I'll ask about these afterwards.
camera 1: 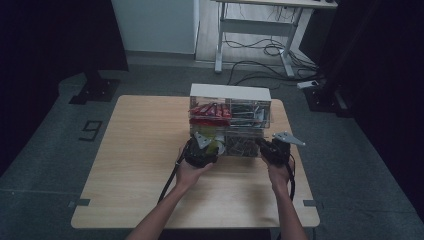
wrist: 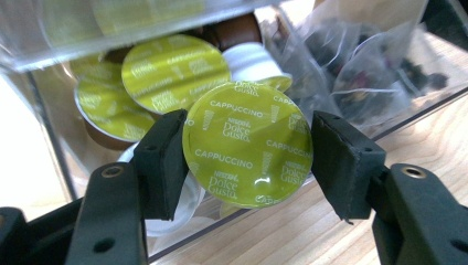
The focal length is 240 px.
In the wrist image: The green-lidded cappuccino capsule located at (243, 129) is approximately 1.9 inches in width.
